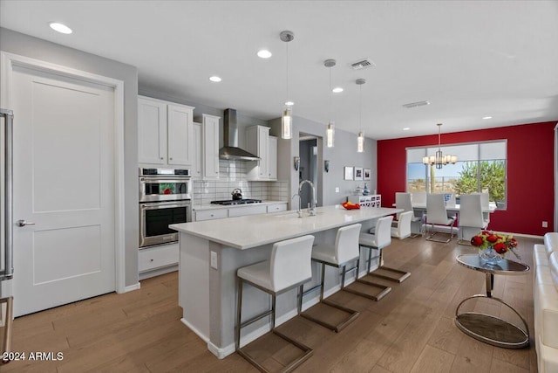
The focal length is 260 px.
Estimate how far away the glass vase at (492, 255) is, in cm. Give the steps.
Edges: (479, 255), (501, 255)
Real size: about 21.5 cm
Size in pixels = 501 - 479 = 22 px
Depth = focal length * real size / size in pixels = 260 * 21.5 / 22 = 254.1 cm
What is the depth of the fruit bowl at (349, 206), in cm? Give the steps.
Edges: (341, 205), (360, 205)
Real size: about 26.1 cm
Size in pixels = 360 - 341 = 19 px
Depth = focal length * real size / size in pixels = 260 * 26.1 / 19 = 357.2 cm
